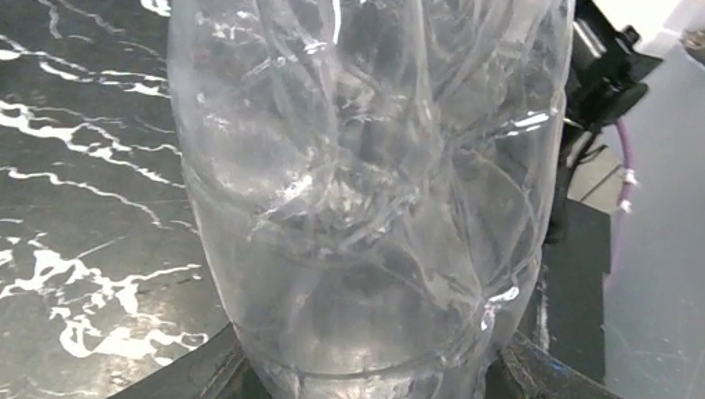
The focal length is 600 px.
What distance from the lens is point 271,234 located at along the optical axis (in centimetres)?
8.7

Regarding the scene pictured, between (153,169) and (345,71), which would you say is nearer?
(345,71)

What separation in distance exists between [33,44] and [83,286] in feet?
0.656

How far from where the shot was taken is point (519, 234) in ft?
0.321

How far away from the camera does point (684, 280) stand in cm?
50.9

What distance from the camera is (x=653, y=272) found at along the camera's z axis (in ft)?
1.653

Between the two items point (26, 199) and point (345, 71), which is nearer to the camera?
point (345, 71)

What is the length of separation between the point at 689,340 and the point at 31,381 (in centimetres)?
48.1

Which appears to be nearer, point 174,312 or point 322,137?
point 322,137

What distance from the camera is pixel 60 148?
41.6cm

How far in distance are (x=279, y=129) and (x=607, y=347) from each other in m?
0.438

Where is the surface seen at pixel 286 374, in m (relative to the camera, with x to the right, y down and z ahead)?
(-0.011, 0.030, 0.099)

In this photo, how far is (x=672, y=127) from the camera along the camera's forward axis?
0.622 m

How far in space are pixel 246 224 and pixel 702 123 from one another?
0.693 meters

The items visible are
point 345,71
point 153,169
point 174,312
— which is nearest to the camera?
point 345,71

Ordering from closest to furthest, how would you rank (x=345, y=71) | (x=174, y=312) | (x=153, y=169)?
(x=345, y=71)
(x=174, y=312)
(x=153, y=169)

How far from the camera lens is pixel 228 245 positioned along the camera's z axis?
90mm

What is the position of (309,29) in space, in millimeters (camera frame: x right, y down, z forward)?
(-6, -22, 81)

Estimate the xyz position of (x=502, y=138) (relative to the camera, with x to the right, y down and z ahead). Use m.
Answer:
(0.023, -0.009, 0.092)

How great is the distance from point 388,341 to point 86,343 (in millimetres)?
309

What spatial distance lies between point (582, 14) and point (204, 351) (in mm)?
404

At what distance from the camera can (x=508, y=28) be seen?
87 millimetres

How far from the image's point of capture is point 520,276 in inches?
3.97
